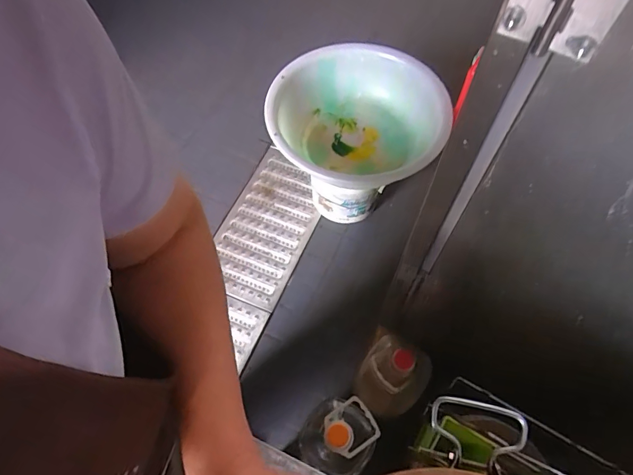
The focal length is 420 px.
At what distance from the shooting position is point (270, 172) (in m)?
1.595

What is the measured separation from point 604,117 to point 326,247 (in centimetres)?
111.6

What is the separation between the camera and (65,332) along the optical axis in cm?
18.8

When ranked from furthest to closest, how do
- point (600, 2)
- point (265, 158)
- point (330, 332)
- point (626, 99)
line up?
point (265, 158) > point (330, 332) > point (626, 99) > point (600, 2)

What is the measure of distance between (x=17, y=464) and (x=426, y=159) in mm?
1044

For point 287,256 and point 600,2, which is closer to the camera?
point 600,2

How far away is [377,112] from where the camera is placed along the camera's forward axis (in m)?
1.330

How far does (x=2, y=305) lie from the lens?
0.532ft

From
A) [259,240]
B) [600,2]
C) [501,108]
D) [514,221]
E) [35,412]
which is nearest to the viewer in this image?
[35,412]

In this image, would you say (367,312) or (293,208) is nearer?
(367,312)

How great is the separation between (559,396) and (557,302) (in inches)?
12.49

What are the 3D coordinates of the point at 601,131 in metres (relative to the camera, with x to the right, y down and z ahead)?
(0.279, -0.104, 0.414)

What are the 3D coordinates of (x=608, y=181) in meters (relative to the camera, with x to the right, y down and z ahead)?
(0.306, -0.059, 0.443)

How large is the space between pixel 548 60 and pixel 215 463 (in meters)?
0.426

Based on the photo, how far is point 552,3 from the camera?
351 mm

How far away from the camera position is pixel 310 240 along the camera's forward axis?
1486 millimetres

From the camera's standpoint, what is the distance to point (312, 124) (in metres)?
1.325

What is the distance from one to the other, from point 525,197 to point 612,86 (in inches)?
6.57

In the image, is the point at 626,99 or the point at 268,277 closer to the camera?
the point at 626,99

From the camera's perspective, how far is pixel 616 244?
19.60 inches

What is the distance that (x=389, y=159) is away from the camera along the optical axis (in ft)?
4.168

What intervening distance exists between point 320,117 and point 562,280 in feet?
3.010

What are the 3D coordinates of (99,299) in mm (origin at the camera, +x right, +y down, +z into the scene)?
(-106, 30, 206)
